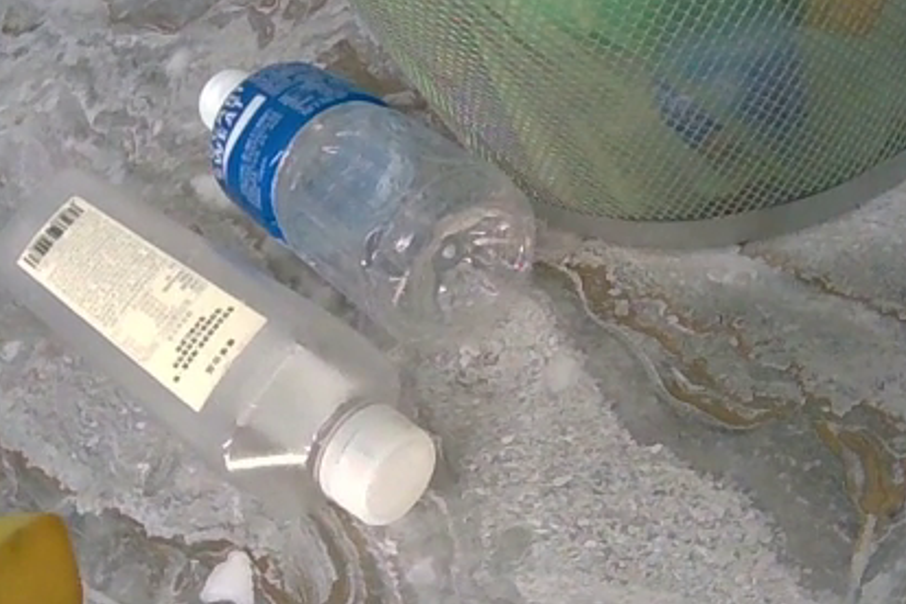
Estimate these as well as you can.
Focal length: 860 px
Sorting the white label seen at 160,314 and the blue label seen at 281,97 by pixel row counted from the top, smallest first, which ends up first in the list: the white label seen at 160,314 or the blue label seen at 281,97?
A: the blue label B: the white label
A
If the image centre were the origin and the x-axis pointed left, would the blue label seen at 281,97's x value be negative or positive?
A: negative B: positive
B
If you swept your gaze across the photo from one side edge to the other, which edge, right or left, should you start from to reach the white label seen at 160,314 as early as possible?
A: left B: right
A
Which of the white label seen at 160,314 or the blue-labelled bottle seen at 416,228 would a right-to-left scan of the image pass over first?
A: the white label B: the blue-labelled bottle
B
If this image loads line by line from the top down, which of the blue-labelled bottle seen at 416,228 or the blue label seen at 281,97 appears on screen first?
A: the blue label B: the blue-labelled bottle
A
